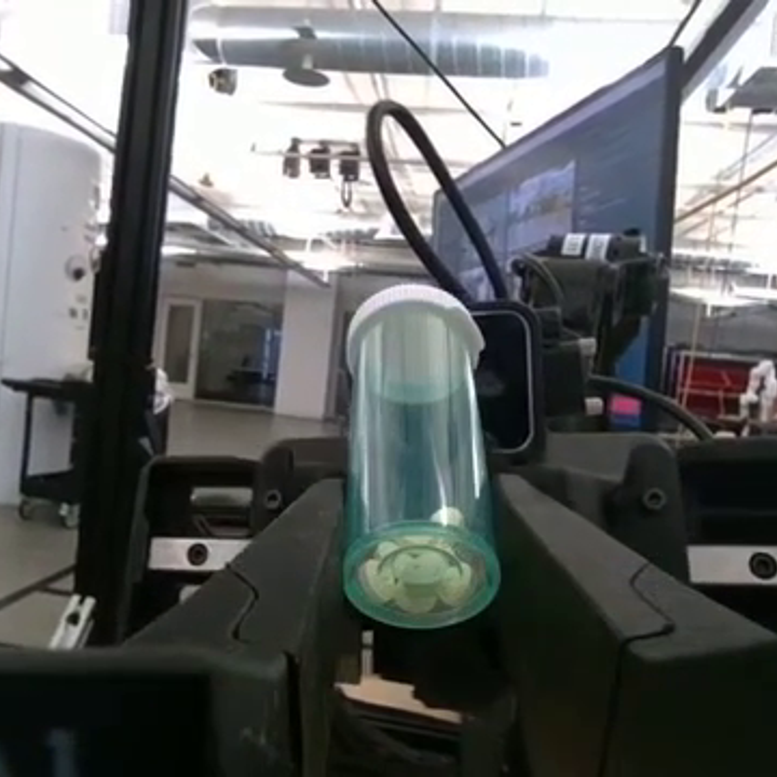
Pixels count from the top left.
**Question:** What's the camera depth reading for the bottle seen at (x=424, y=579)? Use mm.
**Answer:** 92

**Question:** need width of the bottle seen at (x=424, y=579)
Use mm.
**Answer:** 20

